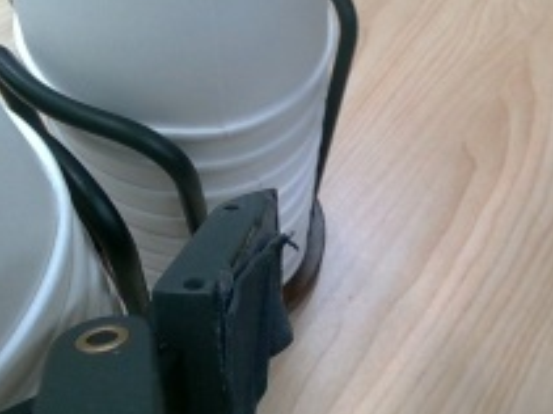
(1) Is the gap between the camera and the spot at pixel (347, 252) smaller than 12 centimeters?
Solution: No
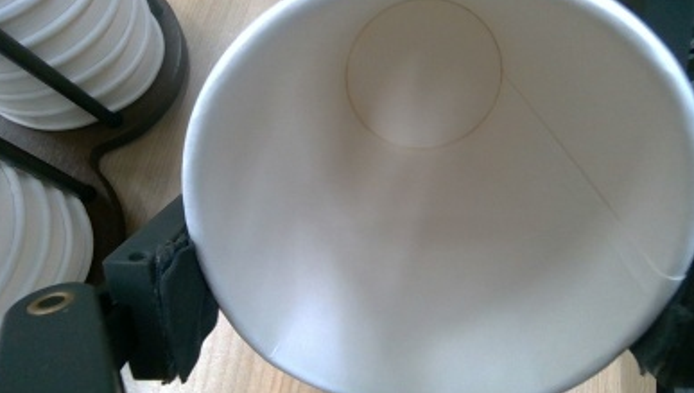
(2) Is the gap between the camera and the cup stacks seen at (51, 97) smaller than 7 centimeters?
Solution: No
